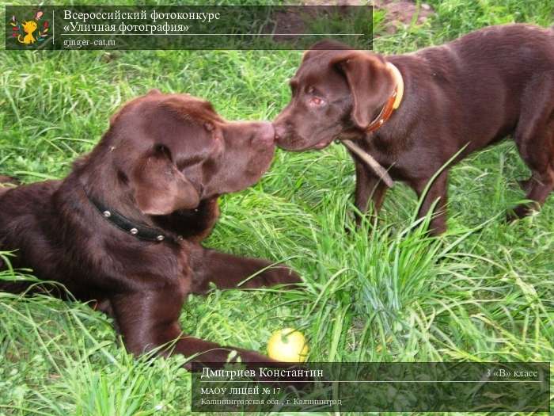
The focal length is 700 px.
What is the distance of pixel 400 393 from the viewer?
2.74 meters

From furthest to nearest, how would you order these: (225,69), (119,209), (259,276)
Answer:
(225,69) > (259,276) > (119,209)

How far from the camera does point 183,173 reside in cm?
292

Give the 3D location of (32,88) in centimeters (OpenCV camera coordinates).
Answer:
(-159, -78, 455)

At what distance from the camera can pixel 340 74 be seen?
11.4 feet

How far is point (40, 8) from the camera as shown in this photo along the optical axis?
17.0 feet

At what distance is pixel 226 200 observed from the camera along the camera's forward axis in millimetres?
3893

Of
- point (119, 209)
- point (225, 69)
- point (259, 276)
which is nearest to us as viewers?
point (119, 209)

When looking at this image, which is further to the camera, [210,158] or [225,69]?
[225,69]

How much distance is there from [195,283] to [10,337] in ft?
2.89

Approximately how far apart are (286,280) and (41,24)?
2913 mm

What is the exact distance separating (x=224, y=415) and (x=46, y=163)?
6.80 ft

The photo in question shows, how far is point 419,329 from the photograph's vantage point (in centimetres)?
294

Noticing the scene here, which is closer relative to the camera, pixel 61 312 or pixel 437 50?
pixel 61 312

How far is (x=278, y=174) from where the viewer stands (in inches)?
161

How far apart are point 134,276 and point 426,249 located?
137cm

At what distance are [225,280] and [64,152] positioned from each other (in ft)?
4.93

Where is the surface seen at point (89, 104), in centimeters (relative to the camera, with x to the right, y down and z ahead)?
(-123, -67, 456)

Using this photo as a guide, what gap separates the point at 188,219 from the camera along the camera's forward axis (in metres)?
3.09

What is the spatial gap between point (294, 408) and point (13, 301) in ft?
4.45

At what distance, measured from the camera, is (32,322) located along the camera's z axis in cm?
300

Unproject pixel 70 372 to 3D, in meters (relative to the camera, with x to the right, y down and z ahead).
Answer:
(-0.81, 0.65, 2.75)

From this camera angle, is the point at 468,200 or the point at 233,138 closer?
the point at 233,138
